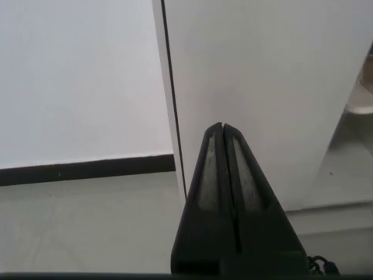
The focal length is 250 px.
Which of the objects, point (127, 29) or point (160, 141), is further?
point (160, 141)

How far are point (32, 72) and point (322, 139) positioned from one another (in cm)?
56.1

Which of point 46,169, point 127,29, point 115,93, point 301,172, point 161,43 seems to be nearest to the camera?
point 161,43

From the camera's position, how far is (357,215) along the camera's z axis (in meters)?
0.584

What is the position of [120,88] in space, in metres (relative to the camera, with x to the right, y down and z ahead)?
(-0.145, -0.113, 0.573)

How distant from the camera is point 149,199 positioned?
2.224 ft

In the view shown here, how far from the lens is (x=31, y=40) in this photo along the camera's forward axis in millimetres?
503

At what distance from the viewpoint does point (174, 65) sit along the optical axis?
262 millimetres

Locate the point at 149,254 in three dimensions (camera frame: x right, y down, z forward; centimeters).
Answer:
(-8.4, 25.7, 57.6)

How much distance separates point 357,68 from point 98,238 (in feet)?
1.989

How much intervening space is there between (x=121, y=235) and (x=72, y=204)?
0.562ft

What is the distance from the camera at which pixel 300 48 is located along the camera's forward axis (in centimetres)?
25.8

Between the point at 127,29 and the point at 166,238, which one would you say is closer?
the point at 127,29

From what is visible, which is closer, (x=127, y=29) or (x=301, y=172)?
(x=301, y=172)

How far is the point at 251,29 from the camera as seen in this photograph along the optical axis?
0.798ft

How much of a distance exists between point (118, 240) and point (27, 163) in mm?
332

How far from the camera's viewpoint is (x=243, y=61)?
264mm

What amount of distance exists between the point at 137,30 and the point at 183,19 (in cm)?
29.4

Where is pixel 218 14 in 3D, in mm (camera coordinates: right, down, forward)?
(29, -114, 232)

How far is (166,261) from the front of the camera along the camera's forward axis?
55.8 cm

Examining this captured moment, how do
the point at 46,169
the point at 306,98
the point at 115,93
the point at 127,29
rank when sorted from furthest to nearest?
1. the point at 46,169
2. the point at 115,93
3. the point at 127,29
4. the point at 306,98

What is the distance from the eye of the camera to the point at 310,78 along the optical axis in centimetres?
28.3

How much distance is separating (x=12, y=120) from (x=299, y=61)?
2.070ft
